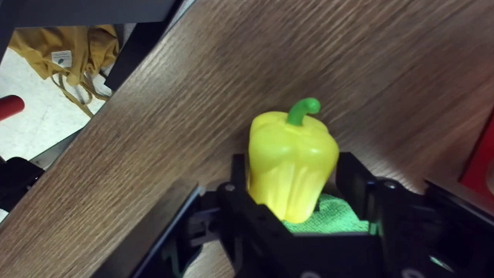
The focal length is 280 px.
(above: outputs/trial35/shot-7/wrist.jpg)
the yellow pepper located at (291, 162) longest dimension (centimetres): 6.7
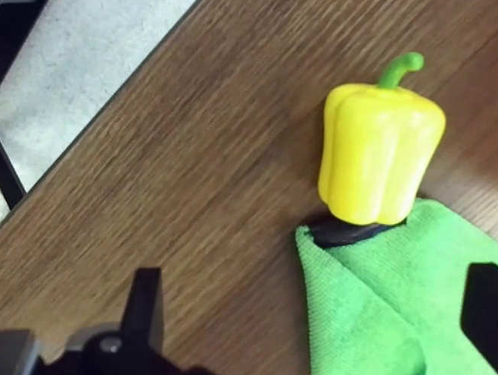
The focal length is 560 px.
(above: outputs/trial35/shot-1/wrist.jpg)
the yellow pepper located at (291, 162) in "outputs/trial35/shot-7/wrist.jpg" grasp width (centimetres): 4.8
